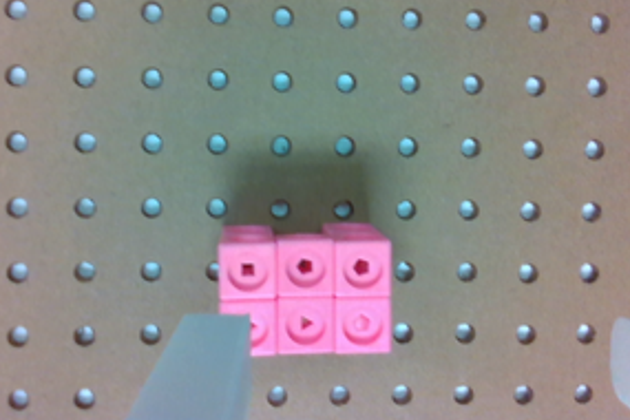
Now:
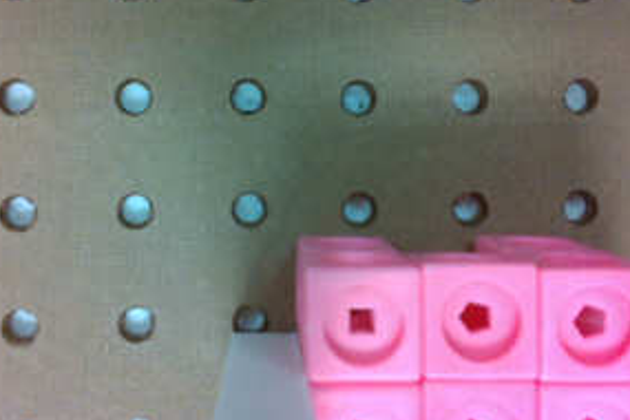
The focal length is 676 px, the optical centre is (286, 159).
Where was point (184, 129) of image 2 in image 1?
[180, 162]
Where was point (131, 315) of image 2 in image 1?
[148, 266]
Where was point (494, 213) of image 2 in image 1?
[357, 212]
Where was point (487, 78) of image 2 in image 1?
[355, 136]
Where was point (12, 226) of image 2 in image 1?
[81, 215]
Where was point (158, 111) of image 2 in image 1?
[165, 152]
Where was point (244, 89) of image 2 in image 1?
[215, 138]
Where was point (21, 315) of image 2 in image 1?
[84, 264]
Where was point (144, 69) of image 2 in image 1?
[158, 127]
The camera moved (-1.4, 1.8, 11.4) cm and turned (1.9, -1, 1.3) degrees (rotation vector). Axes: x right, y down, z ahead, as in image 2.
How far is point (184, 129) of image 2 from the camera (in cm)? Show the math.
Same point in image 1: (180, 162)
Lens distortion: small
With the camera's turn undone = (180, 162) rotated by (-1.9, 1, -1.3) degrees = (192, 187)
Shift in y = 187 − 129 = 58 px
Pixels from centre = 187 − 159 = 28 px
Depth = (focal length × move down − pixels from centre × move ahead) ÷ shift = (676 × 1.8 − 28 × 11.4) ÷ 58 = (1216.8 − 319.2) ÷ 58 = 897.6 ÷ 58 = 15.5 cm
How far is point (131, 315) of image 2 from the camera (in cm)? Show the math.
Same point in image 1: (148, 266)
Lens distortion: small
With the camera's turn undone = (148, 266) rotated by (-1.9, 1, -1.3) degrees = (162, 292)
Shift in x = 162 − 131 = 31 px
Pixels from centre = 162 − 286 = -124 px
Depth = (focal length × move right − pixels from centre × move ahead) ÷ shift = (676 × (-1.4) − (-124) × 11.4) ÷ 31 = (-946.4 − (-1413.6)) ÷ 31 = 467.2 ÷ 31 = 15.1 cm
